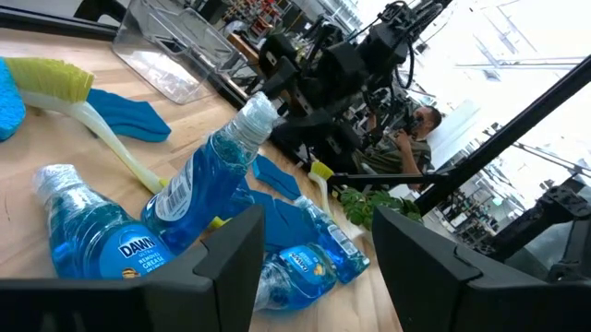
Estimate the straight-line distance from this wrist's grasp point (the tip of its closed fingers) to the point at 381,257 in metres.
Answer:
0.023

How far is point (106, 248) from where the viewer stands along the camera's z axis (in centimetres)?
20.3

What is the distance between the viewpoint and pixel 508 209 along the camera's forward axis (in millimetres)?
3795

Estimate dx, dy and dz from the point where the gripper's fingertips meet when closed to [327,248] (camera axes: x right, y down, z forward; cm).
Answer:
(3.7, 10.5, 36.1)

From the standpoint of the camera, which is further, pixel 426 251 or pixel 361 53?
pixel 361 53

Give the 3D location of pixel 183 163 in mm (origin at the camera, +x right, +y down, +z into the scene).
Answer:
(-158, -8, 413)

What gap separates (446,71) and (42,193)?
488.7 cm

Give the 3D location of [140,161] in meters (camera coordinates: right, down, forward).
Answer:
(-0.186, -0.009, 0.354)

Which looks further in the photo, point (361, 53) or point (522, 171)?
point (522, 171)

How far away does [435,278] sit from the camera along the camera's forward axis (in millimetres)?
69

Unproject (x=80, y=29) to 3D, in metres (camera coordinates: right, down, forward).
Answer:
(-0.334, -0.216, 0.456)

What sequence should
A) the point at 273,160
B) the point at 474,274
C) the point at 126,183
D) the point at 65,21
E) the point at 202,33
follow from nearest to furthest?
the point at 474,274, the point at 126,183, the point at 65,21, the point at 202,33, the point at 273,160

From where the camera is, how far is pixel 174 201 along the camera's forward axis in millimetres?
250

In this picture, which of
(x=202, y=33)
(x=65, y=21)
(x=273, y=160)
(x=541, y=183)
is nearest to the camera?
(x=65, y=21)

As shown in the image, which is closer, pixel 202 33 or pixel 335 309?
pixel 335 309

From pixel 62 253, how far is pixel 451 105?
4.738 metres

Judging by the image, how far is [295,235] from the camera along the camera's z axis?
1.492ft

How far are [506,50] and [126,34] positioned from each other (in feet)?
15.863

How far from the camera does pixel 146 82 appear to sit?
1.663 feet

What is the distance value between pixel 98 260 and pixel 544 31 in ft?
16.198

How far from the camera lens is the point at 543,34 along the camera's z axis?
11.867 ft

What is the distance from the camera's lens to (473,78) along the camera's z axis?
4.157 meters

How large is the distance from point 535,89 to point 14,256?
492.8 cm

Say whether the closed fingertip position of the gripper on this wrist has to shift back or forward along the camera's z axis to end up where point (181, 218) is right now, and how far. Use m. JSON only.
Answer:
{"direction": "forward", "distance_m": 0.142}

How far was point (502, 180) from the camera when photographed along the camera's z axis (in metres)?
3.928

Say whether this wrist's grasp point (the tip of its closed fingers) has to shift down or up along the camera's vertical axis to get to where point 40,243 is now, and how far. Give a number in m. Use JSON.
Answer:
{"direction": "down", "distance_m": 0.035}

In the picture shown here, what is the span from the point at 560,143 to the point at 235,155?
183.68 inches
